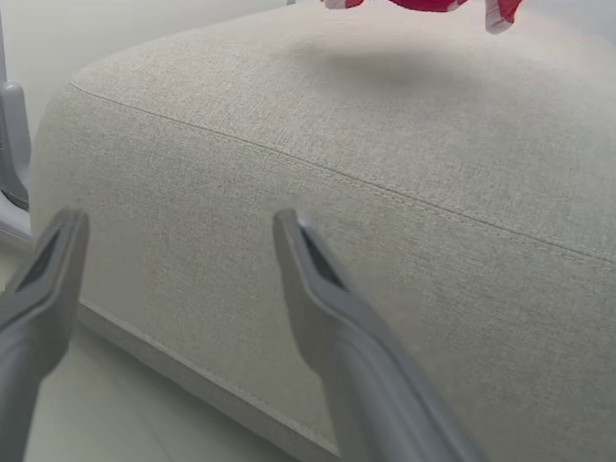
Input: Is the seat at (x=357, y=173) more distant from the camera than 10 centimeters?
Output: Yes
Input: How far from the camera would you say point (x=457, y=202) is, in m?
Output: 0.328 meters
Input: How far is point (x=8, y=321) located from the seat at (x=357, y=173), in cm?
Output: 28.9 centimeters
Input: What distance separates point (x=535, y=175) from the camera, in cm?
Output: 34.4 centimeters
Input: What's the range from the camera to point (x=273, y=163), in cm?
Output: 35.2 centimeters
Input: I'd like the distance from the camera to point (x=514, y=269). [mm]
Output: 314 millimeters
